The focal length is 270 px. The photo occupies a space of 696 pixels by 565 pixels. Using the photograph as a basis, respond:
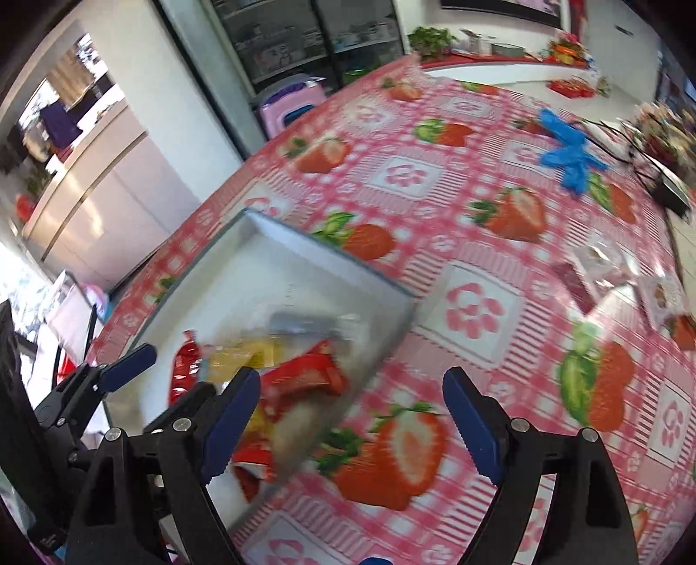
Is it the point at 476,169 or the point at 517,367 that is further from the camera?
the point at 476,169

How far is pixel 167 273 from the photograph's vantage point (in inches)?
9.94

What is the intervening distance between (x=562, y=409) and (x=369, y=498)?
0.151 meters

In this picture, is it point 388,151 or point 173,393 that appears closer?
point 173,393

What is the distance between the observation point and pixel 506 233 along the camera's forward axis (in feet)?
0.701

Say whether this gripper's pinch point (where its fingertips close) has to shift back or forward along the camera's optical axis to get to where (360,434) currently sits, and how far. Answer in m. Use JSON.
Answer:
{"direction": "forward", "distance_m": 0.040}

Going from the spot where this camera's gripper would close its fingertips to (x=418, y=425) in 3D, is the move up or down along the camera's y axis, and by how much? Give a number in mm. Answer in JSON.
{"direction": "down", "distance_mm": 50}

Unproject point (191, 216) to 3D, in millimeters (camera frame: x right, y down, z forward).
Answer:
(-177, -90, 251)

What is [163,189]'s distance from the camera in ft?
3.337

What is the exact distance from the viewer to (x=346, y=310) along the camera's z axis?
21.4 cm

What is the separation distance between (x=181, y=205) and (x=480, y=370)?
147.7 cm

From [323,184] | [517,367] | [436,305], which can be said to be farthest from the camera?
[323,184]

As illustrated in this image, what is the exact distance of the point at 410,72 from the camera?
1.314ft

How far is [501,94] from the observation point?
348mm

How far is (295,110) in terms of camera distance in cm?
91.9

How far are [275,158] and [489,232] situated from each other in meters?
0.266

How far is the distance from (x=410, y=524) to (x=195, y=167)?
129.5cm

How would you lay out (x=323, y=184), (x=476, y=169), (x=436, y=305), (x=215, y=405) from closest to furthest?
(x=215, y=405)
(x=436, y=305)
(x=476, y=169)
(x=323, y=184)

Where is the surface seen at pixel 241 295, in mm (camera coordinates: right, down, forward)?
(-107, -2, 247)

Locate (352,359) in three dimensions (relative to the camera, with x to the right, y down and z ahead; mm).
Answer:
(1, 45, 193)

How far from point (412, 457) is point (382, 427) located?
0.099 ft

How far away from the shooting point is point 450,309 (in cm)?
19.6

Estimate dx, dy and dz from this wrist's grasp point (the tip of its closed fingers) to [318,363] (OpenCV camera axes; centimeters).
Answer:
(-2.3, 0.7, 4.5)

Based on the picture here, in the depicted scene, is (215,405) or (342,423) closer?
(215,405)

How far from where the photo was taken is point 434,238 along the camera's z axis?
22.9cm

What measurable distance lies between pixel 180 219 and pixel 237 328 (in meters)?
1.346

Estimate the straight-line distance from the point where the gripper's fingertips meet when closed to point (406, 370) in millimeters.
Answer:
68
